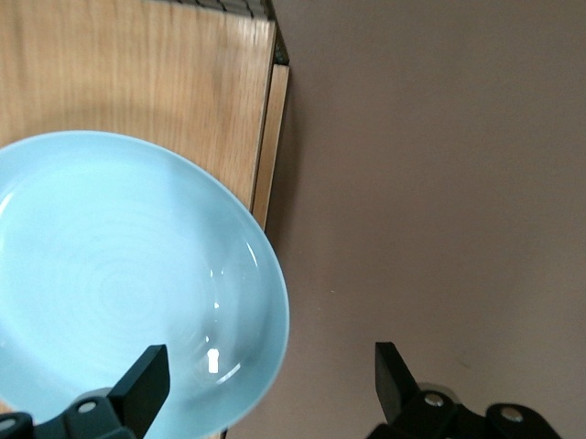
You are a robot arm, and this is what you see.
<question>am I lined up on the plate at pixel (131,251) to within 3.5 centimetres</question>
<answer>No.</answer>
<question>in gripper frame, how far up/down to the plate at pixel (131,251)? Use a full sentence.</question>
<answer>For the arm to point straight at the plate at pixel (131,251), its up/down shift in the tool frame is 3.9 centimetres up.</answer>
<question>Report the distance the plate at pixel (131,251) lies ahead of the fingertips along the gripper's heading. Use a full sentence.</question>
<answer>The approach depth from the fingertips to the plate at pixel (131,251) is about 3.3 centimetres.</answer>
